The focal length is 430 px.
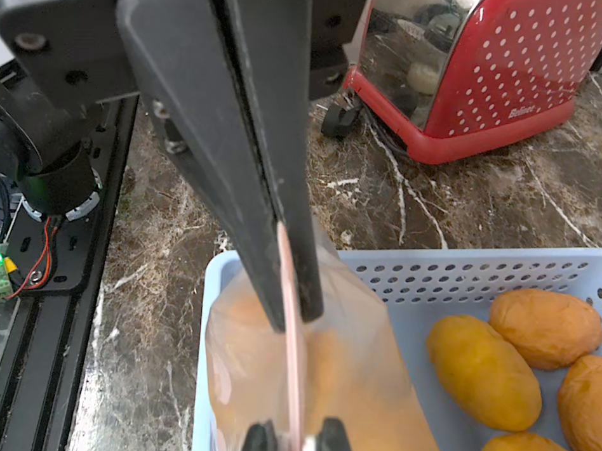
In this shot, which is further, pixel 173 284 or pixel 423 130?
pixel 423 130

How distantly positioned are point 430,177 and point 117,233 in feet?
1.141

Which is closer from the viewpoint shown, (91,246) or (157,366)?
(157,366)

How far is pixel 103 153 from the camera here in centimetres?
45.7

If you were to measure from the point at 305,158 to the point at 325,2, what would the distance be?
0.057 m

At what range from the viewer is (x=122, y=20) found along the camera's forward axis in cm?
9.1

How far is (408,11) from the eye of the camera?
0.440m

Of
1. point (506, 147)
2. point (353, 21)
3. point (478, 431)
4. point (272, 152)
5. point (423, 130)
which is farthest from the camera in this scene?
point (506, 147)

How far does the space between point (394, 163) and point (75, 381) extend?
15.03 inches

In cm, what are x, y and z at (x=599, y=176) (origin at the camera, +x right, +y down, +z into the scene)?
(37.3, -5.9, 53.7)

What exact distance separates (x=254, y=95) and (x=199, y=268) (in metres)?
0.320

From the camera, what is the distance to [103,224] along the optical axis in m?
0.413

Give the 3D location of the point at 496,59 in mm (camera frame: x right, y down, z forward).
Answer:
(191, -152, 415)

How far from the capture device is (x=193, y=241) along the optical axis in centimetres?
41.6

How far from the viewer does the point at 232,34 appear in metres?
0.103

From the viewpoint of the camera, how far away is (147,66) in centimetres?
9.2

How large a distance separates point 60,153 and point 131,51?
0.969ft

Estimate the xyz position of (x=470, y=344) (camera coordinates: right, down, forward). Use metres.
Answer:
(0.125, 0.081, 0.321)

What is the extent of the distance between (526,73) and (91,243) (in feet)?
1.541

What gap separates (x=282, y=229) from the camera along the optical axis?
0.326ft

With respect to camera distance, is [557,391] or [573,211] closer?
[557,391]

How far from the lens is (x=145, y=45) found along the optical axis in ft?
0.300

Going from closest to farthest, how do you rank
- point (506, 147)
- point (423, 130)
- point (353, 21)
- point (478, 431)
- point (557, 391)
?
point (353, 21) → point (478, 431) → point (557, 391) → point (423, 130) → point (506, 147)
